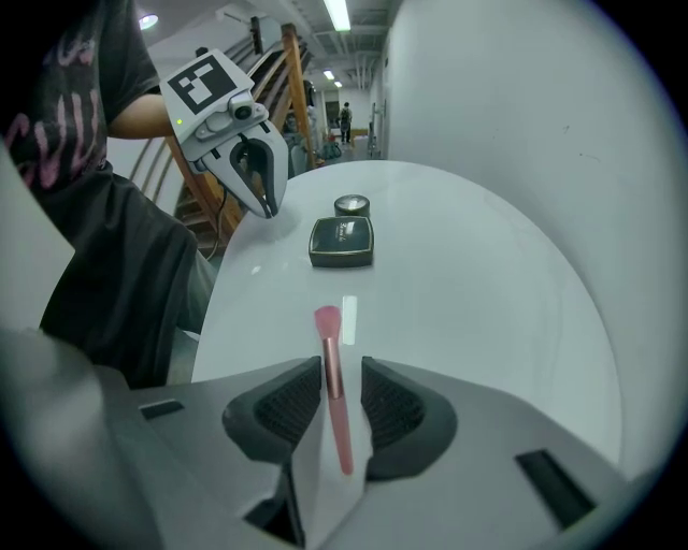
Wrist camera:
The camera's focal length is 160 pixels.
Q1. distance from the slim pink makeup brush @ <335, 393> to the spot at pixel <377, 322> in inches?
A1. 2.4 inches

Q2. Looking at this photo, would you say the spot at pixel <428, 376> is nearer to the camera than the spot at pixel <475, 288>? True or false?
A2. True

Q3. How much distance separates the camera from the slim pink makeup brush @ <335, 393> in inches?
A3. 3.7 inches

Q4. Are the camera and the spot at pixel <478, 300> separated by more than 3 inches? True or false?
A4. True

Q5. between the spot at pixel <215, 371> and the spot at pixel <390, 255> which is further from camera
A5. The spot at pixel <390, 255>

